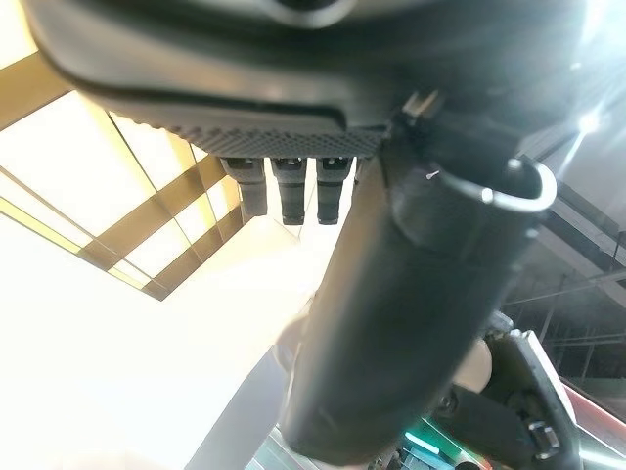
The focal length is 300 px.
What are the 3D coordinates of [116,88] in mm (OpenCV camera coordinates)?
(-34, -26, 49)

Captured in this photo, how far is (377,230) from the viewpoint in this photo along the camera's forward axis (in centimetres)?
5.5

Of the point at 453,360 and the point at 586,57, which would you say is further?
the point at 453,360

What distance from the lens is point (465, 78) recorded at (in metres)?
0.046

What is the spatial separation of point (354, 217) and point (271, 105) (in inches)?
1.01

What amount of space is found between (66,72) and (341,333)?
2.70 inches

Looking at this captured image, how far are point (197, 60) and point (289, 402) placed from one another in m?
0.089

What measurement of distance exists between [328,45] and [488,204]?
3.5 centimetres

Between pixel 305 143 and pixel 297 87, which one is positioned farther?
pixel 305 143

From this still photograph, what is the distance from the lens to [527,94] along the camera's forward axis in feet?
0.156

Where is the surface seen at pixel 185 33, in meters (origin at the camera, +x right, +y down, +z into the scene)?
(-0.019, -0.029, 0.041)

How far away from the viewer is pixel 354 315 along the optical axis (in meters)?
0.064

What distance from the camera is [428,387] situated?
6.9cm

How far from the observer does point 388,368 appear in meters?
0.067

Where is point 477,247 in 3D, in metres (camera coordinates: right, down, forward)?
(0.026, 0.000, 0.052)

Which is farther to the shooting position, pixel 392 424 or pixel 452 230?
pixel 392 424

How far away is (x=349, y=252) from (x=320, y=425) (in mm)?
54

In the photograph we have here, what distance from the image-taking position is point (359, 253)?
0.059m

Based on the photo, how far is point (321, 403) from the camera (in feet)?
0.258

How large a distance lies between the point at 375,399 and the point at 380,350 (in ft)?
0.058

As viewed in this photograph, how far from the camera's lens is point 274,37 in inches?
1.62
